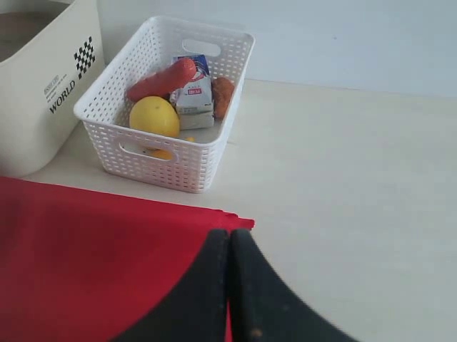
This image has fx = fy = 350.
Q1. I need the 3D location of the red sausage in the camera's coordinate frame (x right, y down, z forward). What is it in cm?
A1. -7.3, -8.7, 40.9

Q2. From the gripper camera's point of view, where exactly is the lemon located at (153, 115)? Please answer with x, y, z in cm using the axes x right, y down, z forward.
A2. -8.2, -4.6, 38.9

